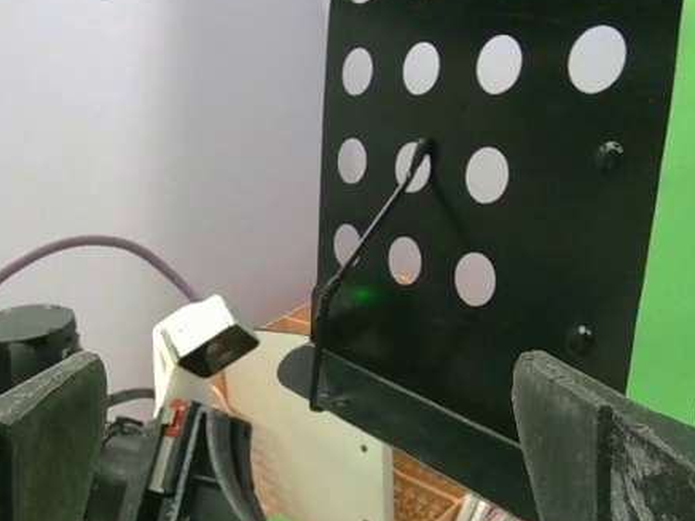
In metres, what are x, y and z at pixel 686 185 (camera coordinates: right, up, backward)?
(0.102, 0.022, -0.215)

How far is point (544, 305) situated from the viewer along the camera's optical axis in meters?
0.26

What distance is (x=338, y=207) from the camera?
0.36 meters

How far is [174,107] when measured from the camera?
0.83 metres

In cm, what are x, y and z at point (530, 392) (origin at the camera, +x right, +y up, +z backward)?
(3.7, -2.7, -14.1)

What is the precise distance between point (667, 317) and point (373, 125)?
165mm

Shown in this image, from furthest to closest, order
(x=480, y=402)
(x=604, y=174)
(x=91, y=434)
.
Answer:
(x=480, y=402) → (x=604, y=174) → (x=91, y=434)

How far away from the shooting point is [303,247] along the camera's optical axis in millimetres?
965

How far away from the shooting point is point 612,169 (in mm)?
238

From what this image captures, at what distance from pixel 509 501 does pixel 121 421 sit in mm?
241

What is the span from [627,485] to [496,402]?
7.46 inches

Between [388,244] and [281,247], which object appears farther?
[281,247]

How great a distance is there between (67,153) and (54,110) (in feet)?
0.15

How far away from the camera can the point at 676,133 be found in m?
0.22

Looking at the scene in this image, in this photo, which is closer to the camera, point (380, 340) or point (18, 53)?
point (380, 340)

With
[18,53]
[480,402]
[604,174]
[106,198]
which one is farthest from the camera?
[106,198]

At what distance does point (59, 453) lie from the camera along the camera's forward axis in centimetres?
11.8

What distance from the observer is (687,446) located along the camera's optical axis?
0.303 feet

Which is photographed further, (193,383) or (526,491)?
(193,383)

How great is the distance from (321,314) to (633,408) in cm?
26.6

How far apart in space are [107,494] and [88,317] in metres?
0.47

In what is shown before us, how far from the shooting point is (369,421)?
30.6 cm

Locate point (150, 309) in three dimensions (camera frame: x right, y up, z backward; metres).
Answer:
(-0.242, -0.061, -0.838)
